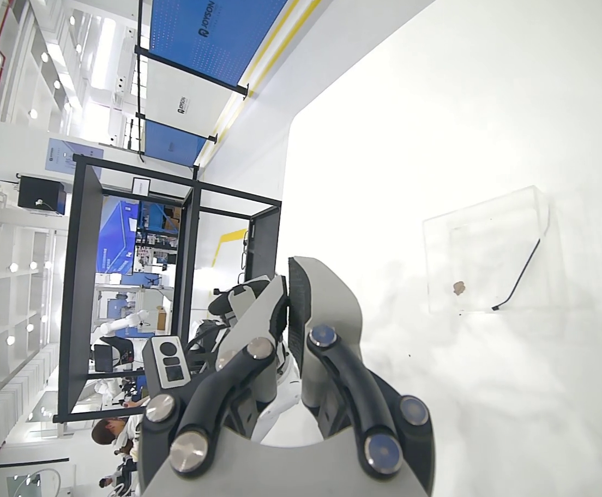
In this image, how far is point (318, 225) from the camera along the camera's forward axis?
49.6cm

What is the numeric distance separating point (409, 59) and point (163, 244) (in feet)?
15.049

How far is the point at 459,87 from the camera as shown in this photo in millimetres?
288

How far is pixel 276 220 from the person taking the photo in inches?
46.72

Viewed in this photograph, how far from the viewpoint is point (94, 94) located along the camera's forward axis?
454.5 cm

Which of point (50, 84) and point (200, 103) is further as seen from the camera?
point (50, 84)

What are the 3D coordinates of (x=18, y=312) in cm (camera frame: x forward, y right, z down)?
(397.3, -468.5, 105.6)

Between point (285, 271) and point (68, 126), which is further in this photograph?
point (68, 126)

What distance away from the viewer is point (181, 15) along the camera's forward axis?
2.132 m

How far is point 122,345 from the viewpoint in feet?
6.495

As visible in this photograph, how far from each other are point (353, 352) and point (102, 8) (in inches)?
205.38

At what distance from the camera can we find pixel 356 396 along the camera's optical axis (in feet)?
0.216

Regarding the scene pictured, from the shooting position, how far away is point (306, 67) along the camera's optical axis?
208.9cm

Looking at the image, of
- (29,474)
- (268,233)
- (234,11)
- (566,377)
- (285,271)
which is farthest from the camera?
(29,474)

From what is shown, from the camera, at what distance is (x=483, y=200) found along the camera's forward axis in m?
0.254

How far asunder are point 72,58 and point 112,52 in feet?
2.194

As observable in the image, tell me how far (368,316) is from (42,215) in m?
5.889

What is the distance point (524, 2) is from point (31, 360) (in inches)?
251.56

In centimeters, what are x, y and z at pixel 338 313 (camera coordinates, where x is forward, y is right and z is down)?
(9.3, 1.3, 2.4)

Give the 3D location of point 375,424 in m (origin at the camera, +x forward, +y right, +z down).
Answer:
(0.059, 0.017, 0.041)

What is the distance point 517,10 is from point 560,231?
0.744ft

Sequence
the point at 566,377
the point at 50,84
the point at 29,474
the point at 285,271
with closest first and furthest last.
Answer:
the point at 566,377, the point at 285,271, the point at 29,474, the point at 50,84
